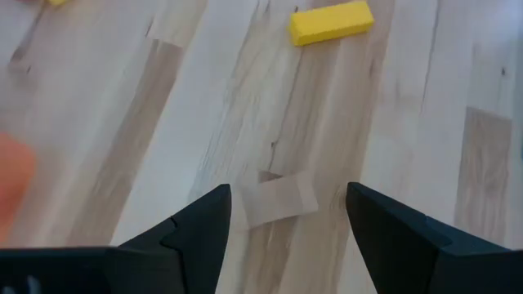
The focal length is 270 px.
Q1. Tell me the width of the wood block at x=282, y=198 in the real world. Measure in centimetres.
A1. around 3.1 cm

Q2. What distance separates the wood block at x=282, y=198 from the camera in centimetres?
A2. around 20.8 cm

Q3. What's the depth to the yellow block at x=329, y=23 in centimetres?
A3. around 23.6 cm

